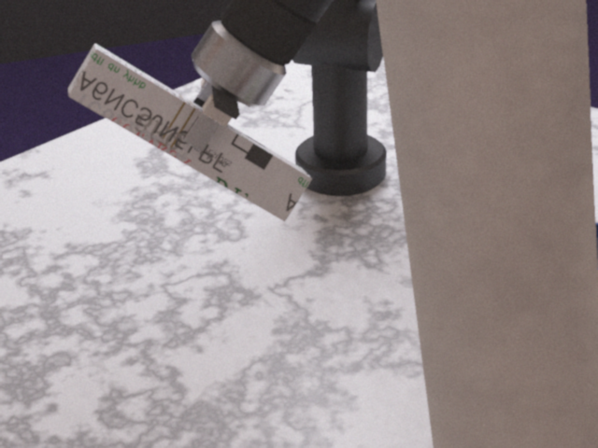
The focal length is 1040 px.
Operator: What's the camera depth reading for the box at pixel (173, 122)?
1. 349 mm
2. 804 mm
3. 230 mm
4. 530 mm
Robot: 2
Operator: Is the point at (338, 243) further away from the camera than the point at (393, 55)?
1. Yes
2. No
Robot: 1
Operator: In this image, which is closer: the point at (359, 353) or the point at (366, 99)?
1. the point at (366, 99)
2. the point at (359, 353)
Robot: 2
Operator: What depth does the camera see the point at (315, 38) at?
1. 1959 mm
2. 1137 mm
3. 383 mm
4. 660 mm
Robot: 2
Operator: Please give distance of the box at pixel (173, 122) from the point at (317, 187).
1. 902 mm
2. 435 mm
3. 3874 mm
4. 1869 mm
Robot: 2
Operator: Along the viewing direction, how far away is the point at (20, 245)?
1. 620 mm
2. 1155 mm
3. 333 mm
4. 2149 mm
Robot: 2
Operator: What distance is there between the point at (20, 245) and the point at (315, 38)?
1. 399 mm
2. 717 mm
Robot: 1
